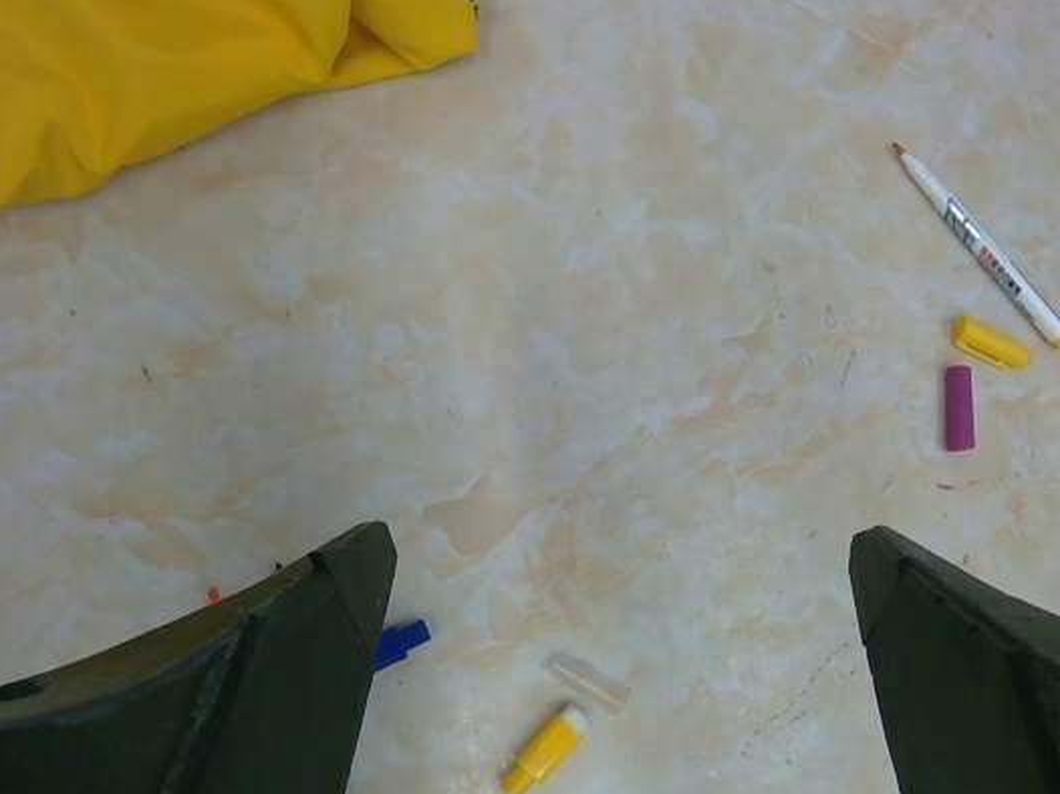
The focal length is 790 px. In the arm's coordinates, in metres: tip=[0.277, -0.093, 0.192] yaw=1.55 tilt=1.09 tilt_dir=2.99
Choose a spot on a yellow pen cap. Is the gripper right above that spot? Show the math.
Yellow pen cap: pixel (978, 339)
Where the gripper would land: (527, 580)
Error right in the image: about 0.215 m
Error up in the image: about 0.115 m
Image right, in the arm's axes = (cos(yaw), sin(yaw)) = (cos(1.55), sin(1.55)) = (0.021, 1.000)
Image up, in the arm's axes = (-sin(yaw), cos(yaw)) = (-1.000, 0.021)
Move = error right * image right + error up * image up = 0.215 * (0.021, 1.000) + 0.115 * (-1.000, 0.021) = (-0.110, 0.217) m
Target = tip + move = (0.277, -0.093) + (-0.110, 0.217) = (0.167, 0.124) m
Length of the move = sqrt((-0.110)^2 + 0.217^2) = 0.243 m
Lined up (within 0.02 m)? 0.243 >= 0.02, so no
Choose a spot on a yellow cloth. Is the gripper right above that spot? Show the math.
Yellow cloth: pixel (99, 63)
Where the gripper would land: (527, 580)
Error right in the image: about -0.156 m
Error up in the image: about 0.172 m
Image right, in the arm's axes = (cos(yaw), sin(yaw)) = (cos(1.55), sin(1.55)) = (0.021, 1.000)
Image up, in the arm's axes = (-sin(yaw), cos(yaw)) = (-1.000, 0.021)
Move = error right * image right + error up * image up = -0.156 * (0.021, 1.000) + 0.172 * (-1.000, 0.021) = (-0.175, -0.152) m
Target = tip + move = (0.277, -0.093) + (-0.175, -0.152) = (0.102, -0.245) m
Length of the move = sqrt((-0.175)^2 + (-0.152)^2) = 0.232 m
Lined up (within 0.02 m)? 0.232 >= 0.02, so no
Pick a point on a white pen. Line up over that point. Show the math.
White pen: pixel (964, 224)
Where the gripper would land: (527, 580)
Error right in the image: about 0.216 m
Error up in the image: about 0.178 m
Image right, in the arm's axes = (cos(yaw), sin(yaw)) = (cos(1.55), sin(1.55)) = (0.021, 1.000)
Image up, in the arm's axes = (-sin(yaw), cos(yaw)) = (-1.000, 0.021)
Move = error right * image right + error up * image up = 0.216 * (0.021, 1.000) + 0.178 * (-1.000, 0.021) = (-0.173, 0.220) m
Target = tip + move = (0.277, -0.093) + (-0.173, 0.220) = (0.104, 0.127) m
Length of the move = sqrt((-0.173)^2 + 0.220^2) = 0.280 m
Lined up to begin with (within 0.02 m)? 0.280 >= 0.02, so no
